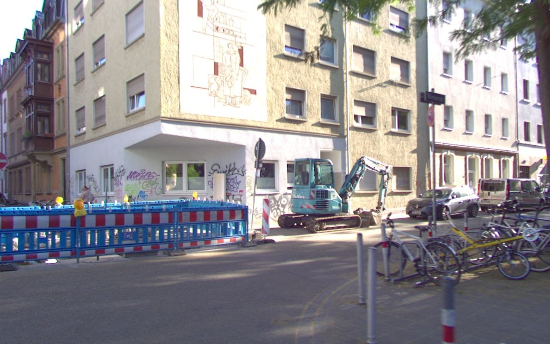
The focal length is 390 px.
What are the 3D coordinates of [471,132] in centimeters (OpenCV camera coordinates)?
(1340, -259, 2670)

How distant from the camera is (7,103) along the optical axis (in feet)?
128

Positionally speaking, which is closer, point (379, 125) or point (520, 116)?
point (379, 125)

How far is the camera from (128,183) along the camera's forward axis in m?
16.2

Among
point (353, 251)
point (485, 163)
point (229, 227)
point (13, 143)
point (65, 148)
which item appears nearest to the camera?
point (229, 227)

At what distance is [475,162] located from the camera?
88.1ft

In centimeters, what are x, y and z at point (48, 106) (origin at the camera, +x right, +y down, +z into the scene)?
(-1402, -395, 2458)

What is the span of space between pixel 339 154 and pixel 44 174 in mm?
19964

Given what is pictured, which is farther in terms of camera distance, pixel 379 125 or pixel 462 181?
pixel 462 181

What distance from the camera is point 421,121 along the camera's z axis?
2306 centimetres

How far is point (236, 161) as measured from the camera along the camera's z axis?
51.6 feet

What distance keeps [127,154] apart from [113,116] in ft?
7.61

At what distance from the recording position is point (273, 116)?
1665 centimetres

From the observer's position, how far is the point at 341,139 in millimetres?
19070

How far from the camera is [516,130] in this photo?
3045cm

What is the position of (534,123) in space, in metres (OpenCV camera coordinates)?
(21.71, -3.96, 32.73)

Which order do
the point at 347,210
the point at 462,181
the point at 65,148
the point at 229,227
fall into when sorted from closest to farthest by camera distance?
the point at 229,227
the point at 347,210
the point at 65,148
the point at 462,181

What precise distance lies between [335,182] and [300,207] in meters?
1.82

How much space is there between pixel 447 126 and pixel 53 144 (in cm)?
2512

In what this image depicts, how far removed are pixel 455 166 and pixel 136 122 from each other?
63.9 ft

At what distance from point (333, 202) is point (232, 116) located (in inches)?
203

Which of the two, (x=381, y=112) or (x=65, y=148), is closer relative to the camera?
(x=381, y=112)

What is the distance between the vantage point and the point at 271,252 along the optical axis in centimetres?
1112
